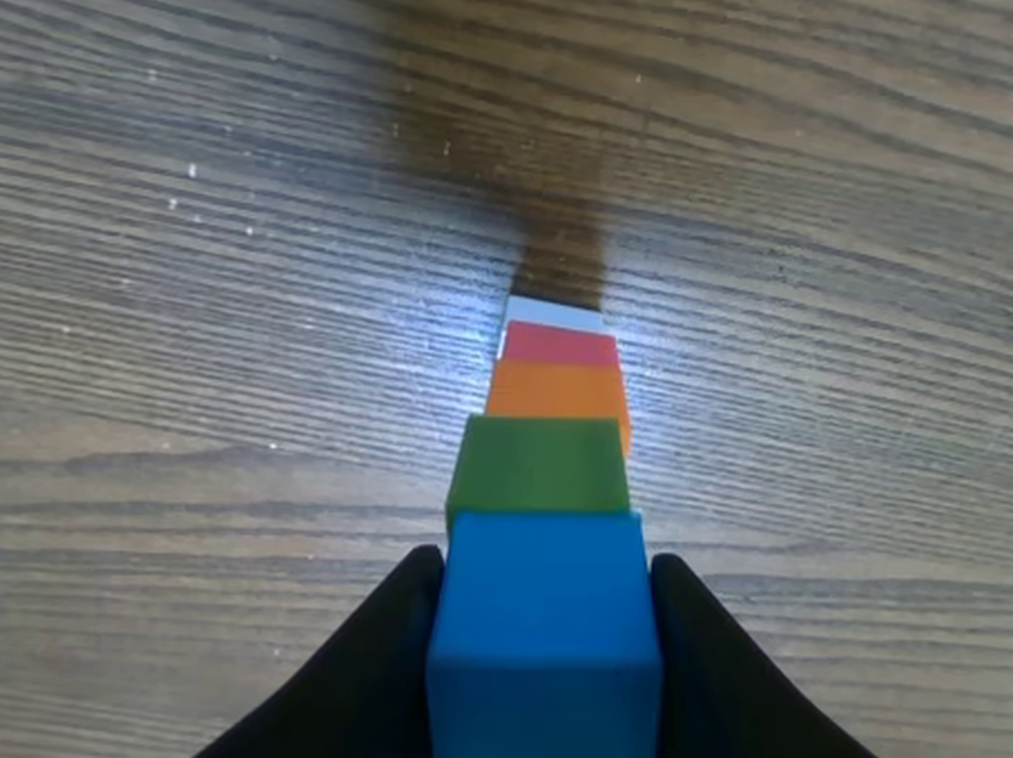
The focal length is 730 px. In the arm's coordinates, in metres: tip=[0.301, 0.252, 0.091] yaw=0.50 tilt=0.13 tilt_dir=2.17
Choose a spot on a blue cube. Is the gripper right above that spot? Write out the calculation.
Blue cube: pixel (541, 647)
Going straight down, the gripper lands at: (543, 588)
Error right in the image: about 0.000 m
Error up in the image: about 0.006 m (as if seen from straight overhead; perspective puts the point's pixel below the landing spot)
Image right, in the arm's axes = (cos(yaw), sin(yaw)) = (cos(0.50), sin(0.50)) = (0.878, 0.479)
Image up, in the arm's axes = (-sin(yaw), cos(yaw)) = (-0.479, 0.878)
Move = error right * image right + error up * image up = 0.000 * (0.878, 0.479) + 0.006 * (-0.479, 0.878) = (-0.003, 0.005) m
Target = tip + move = (0.301, 0.252) + (-0.003, 0.005) = (0.298, 0.257) m
Distance to move = sqrt((-0.003)^2 + 0.005^2) = 0.006 m
Lined up (within 0.02 m)? 0.006 < 0.02, so yes
